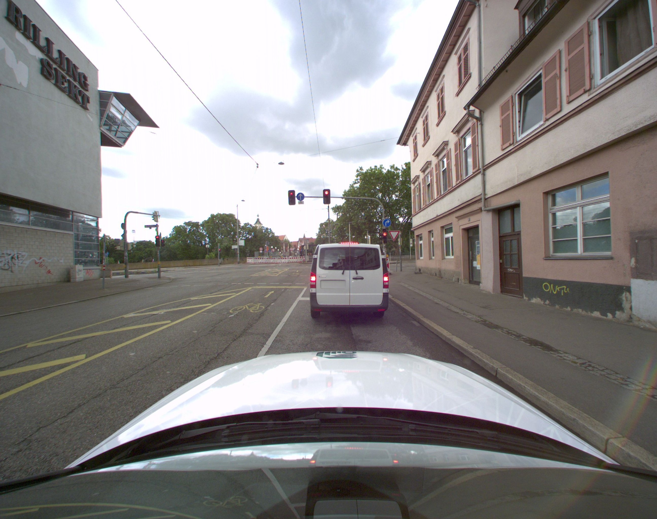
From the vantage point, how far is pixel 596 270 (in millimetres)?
5508

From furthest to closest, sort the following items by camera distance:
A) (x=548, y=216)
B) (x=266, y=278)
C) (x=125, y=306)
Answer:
(x=266, y=278)
(x=125, y=306)
(x=548, y=216)

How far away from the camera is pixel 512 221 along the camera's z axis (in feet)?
27.2

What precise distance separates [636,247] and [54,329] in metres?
12.3

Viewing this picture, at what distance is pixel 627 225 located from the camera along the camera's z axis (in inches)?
193

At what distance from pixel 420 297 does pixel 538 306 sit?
3138 millimetres

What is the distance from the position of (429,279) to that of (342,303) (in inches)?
377

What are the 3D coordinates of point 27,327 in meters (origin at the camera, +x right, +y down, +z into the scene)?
(-7.30, 1.64, 5.87)

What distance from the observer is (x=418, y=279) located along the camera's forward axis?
556 inches

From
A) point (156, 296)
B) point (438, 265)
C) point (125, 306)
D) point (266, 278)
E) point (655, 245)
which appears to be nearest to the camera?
point (655, 245)

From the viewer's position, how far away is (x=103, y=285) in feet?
47.8

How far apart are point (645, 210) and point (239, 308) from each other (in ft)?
30.8

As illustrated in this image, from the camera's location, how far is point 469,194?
417 inches

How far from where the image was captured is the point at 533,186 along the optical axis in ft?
23.4

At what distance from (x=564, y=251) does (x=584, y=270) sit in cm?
85

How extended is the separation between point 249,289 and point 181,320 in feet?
17.4

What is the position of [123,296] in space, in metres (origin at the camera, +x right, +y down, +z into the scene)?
(-9.33, 1.67, 10.93)

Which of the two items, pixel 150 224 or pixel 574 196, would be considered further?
pixel 150 224

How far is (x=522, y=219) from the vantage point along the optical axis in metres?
7.57

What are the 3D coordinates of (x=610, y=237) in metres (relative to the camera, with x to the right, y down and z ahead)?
(5.88, -0.44, 5.20)

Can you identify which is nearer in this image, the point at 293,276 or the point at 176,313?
the point at 176,313

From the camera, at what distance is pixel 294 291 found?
10566 millimetres

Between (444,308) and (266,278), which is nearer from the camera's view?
(444,308)
